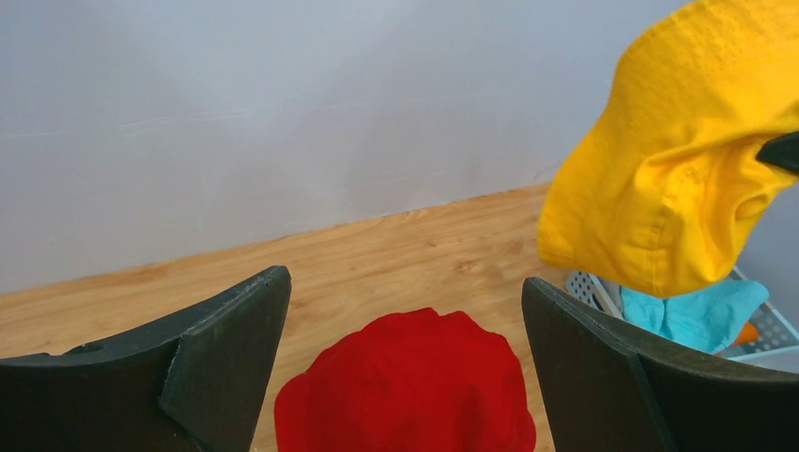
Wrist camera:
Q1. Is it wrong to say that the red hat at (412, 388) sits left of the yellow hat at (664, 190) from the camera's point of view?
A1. no

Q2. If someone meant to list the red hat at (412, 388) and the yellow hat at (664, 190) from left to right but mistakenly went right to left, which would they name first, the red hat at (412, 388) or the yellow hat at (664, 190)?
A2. the yellow hat

